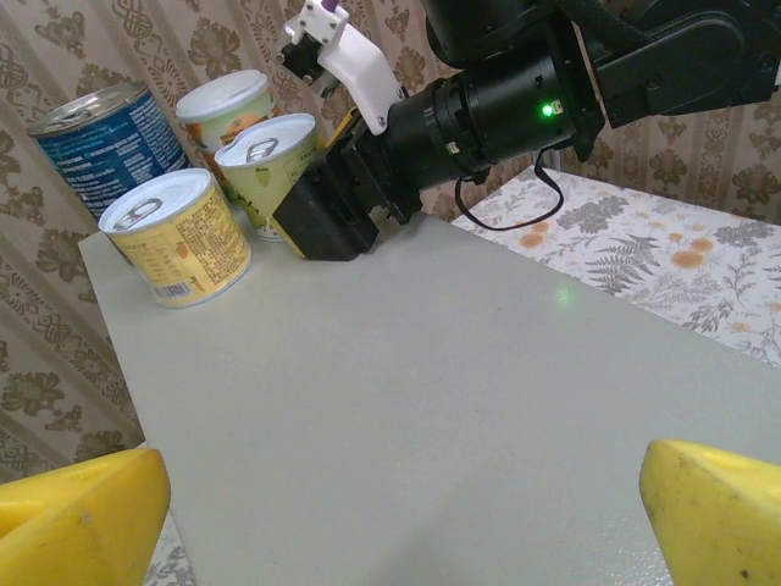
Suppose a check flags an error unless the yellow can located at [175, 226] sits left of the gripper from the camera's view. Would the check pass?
yes
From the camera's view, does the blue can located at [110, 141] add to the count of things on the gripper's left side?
yes
